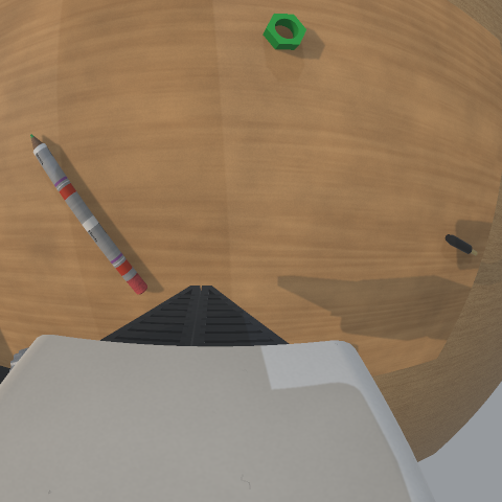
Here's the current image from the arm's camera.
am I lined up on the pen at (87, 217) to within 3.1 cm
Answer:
no
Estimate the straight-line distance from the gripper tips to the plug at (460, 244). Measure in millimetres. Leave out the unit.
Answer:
211
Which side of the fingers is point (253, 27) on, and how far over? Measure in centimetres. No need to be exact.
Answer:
right by 3
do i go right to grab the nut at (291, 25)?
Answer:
yes
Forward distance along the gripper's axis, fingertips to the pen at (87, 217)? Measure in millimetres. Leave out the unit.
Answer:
26
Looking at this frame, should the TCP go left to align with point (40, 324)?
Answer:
yes
